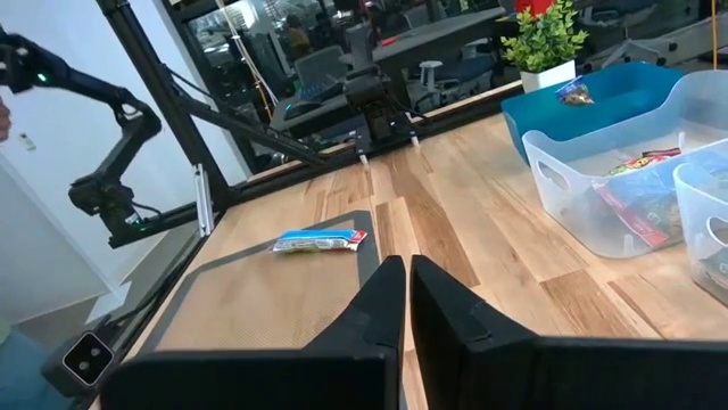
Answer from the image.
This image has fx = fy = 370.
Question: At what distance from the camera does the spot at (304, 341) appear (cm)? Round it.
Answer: 35 cm

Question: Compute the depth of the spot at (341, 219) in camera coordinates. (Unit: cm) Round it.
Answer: 55 cm

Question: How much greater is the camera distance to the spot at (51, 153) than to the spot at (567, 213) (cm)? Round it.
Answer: 196 cm

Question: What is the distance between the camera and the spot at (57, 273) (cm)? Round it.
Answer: 235 cm

